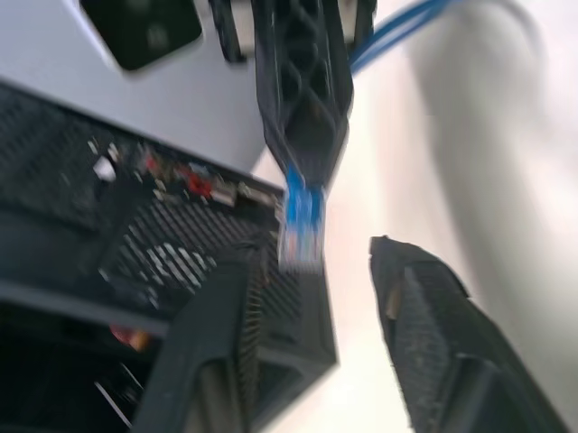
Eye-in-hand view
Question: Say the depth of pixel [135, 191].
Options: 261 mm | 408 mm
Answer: 261 mm

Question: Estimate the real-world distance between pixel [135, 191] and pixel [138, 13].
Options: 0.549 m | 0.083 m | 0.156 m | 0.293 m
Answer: 0.156 m

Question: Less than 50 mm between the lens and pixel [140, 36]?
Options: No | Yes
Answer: No

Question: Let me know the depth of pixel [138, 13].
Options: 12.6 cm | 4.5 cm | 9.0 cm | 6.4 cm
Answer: 12.6 cm

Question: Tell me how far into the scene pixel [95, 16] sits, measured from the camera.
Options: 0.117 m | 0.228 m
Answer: 0.117 m

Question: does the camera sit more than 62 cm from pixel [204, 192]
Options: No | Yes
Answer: No

